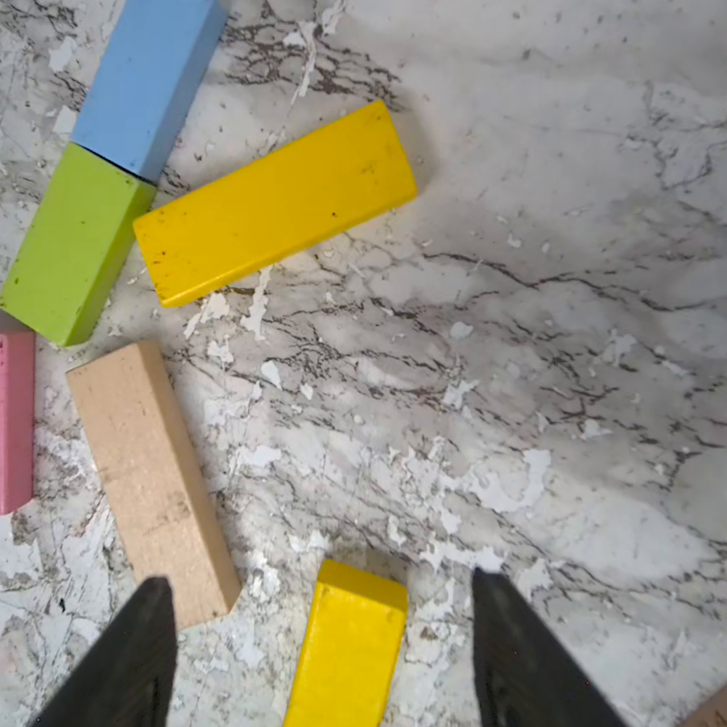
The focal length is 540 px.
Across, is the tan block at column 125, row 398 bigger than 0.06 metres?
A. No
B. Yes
A
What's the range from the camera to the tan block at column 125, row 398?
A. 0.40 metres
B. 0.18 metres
B
